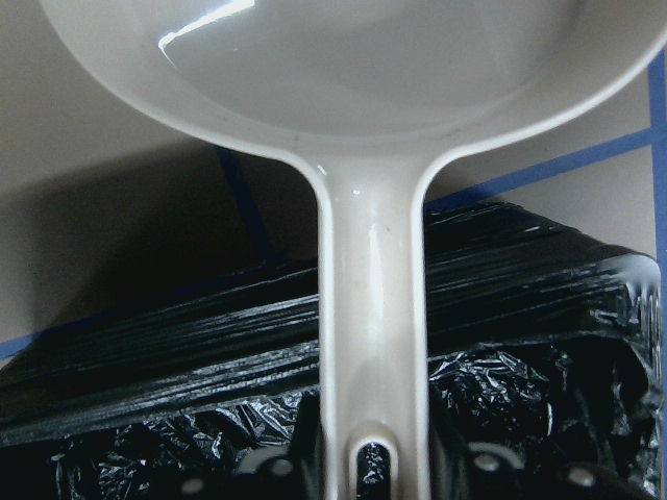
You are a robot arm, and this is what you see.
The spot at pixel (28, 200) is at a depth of 254 millimetres.
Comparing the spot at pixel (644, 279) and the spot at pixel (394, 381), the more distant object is the spot at pixel (644, 279).
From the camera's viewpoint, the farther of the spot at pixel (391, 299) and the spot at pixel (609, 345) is the spot at pixel (609, 345).
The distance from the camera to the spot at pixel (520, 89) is 187 millimetres.
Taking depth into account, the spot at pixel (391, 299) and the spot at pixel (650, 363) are 116 millimetres apart.
